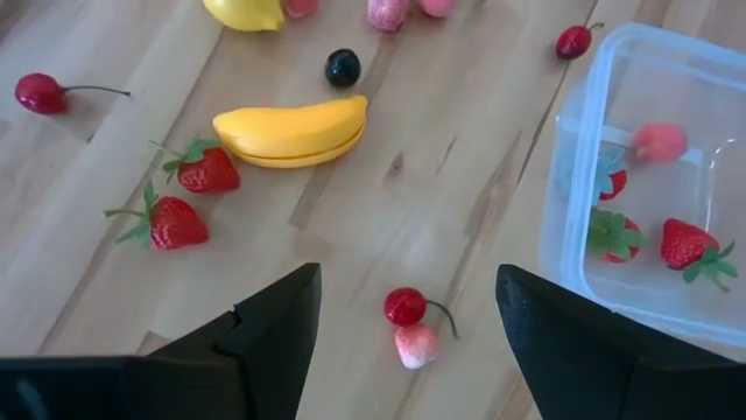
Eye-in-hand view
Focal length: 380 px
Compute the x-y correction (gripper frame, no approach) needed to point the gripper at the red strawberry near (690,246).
right: 20 centimeters / down: 5 centimeters
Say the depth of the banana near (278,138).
22 centimeters
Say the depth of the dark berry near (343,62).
24 centimeters
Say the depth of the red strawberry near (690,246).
26 centimeters
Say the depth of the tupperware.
29 centimeters
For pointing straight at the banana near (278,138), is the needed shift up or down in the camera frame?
up
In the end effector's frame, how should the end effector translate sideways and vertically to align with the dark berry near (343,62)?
left: 3 centimeters / up: 6 centimeters
